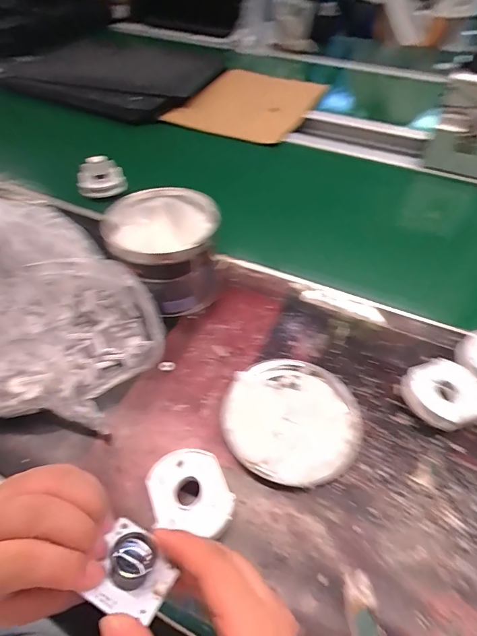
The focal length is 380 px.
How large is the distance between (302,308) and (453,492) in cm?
24.7

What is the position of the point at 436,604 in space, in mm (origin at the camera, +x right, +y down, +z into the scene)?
(149, 215, 283)

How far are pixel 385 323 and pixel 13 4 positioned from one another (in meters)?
2.187

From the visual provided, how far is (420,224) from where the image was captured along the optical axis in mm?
864

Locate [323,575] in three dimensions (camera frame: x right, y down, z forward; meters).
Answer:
(0.067, 0.203, 0.298)

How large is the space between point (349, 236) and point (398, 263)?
5.74 inches

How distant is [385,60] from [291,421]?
1625mm

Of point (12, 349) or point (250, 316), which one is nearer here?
point (12, 349)

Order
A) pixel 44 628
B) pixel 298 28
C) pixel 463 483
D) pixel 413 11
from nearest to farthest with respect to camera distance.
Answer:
1. pixel 463 483
2. pixel 44 628
3. pixel 298 28
4. pixel 413 11

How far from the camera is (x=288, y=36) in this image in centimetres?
114.8

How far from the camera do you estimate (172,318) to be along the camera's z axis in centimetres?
46.9

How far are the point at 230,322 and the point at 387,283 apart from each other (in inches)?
27.15

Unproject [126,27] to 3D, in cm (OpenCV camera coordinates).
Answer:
(-45.4, -118.3, 153.6)

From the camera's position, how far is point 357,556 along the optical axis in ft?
0.997

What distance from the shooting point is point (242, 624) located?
6.76 inches

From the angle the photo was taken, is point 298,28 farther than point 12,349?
Yes

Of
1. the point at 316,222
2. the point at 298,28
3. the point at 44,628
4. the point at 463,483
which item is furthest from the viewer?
the point at 298,28

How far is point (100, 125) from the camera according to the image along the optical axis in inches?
38.59

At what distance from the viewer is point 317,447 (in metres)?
0.356

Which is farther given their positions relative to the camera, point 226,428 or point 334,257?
point 334,257

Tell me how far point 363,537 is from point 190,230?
375 mm

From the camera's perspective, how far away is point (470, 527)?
317 millimetres

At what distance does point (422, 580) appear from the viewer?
0.293m
